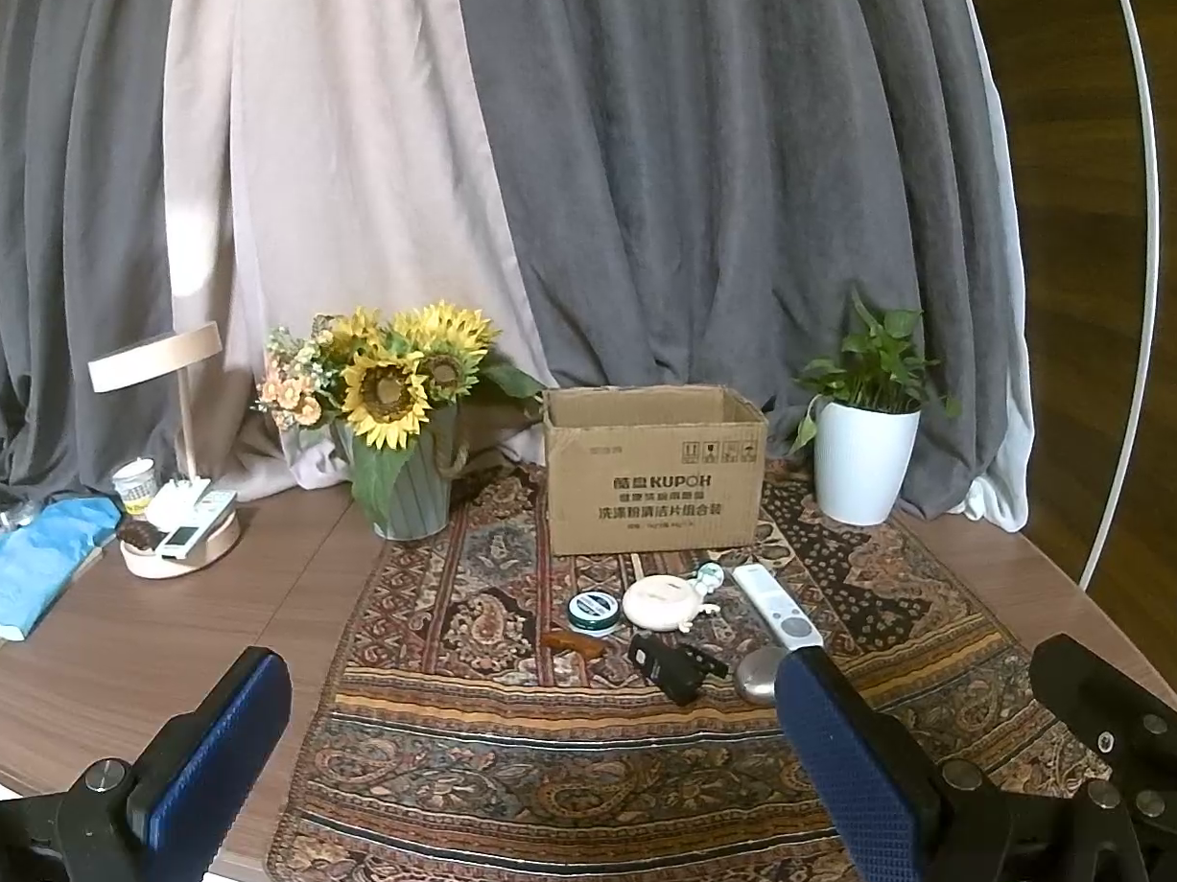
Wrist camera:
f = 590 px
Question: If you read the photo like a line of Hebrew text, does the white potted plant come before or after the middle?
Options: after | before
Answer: before

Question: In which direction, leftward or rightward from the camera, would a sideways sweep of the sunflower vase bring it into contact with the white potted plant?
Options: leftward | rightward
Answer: rightward

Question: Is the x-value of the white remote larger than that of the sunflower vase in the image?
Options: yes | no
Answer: yes

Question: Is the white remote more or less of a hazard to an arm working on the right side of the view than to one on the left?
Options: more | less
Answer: more

